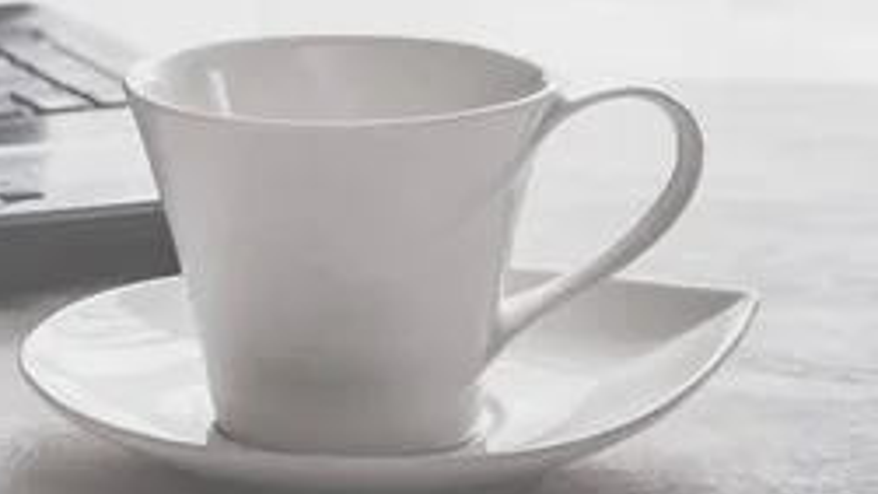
> Can the hand, opened 5 cm, get around the white coffee cup located at (365, 225)?
no
> What is the true 3D distance from the white coffee cup located at (365, 225) to the white saucer located at (519, 425)? Answer in centimeters.
about 6.1 cm
> What would the cup handle located at (634, 232) measure tip to tip? Answer in centimeters.
about 6.3 cm
